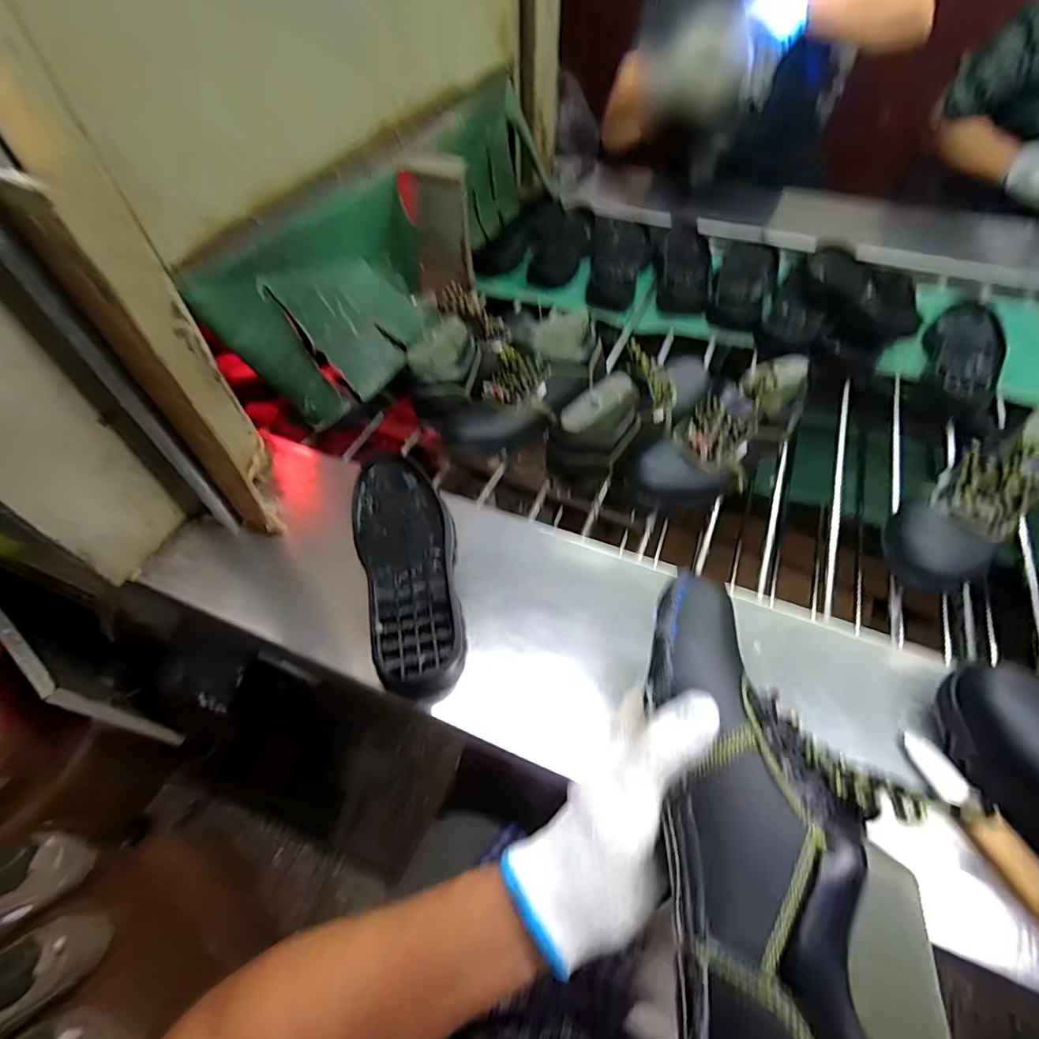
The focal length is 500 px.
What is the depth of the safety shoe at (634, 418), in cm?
65.8
